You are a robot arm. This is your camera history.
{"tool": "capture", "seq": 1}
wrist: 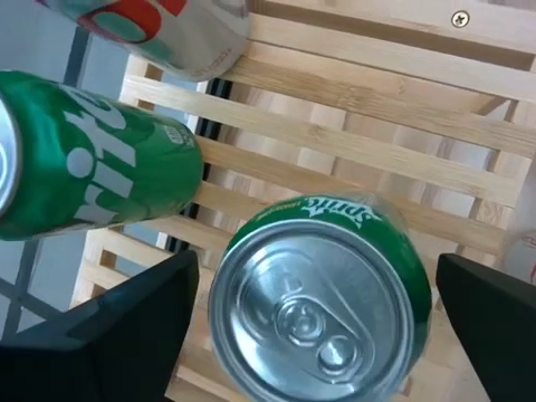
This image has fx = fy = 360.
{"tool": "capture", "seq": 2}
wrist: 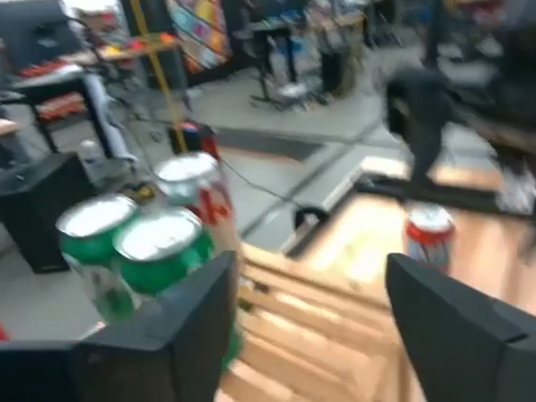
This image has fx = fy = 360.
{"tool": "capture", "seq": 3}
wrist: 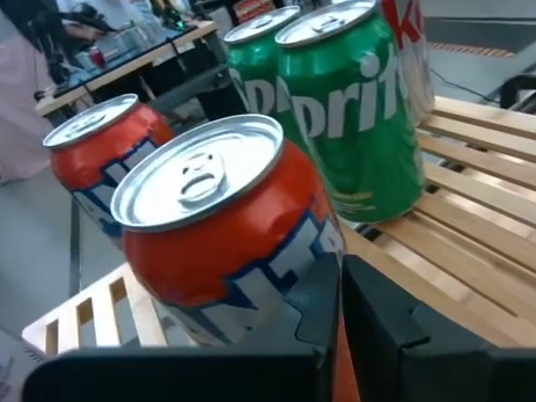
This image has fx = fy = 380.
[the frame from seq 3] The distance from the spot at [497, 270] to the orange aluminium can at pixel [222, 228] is 152mm.
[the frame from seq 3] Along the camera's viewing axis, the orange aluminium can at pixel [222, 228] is 101mm out.
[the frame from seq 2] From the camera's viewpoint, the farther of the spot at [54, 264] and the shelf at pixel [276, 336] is the spot at [54, 264].
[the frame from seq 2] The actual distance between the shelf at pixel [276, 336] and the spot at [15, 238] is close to 2301mm.
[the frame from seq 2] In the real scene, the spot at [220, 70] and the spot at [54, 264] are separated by 4324mm, point to point.
